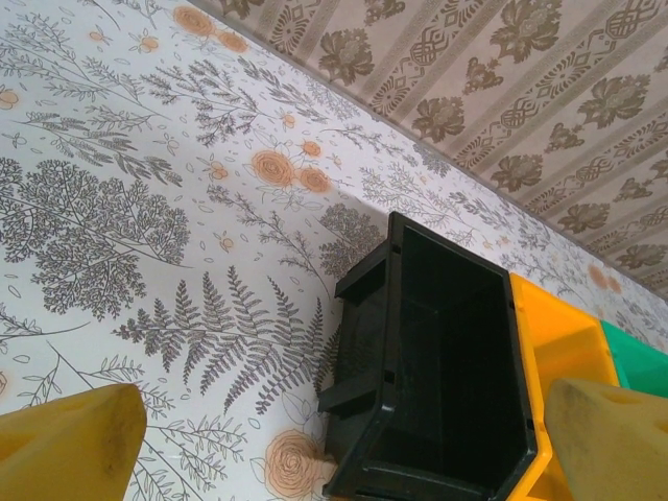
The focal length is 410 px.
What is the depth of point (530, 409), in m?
0.249
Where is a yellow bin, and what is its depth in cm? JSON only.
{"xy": [562, 339], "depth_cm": 35.7}
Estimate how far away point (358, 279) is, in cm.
29.6
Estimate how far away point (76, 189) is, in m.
0.270
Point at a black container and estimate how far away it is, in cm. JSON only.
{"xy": [428, 399], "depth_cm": 32.5}
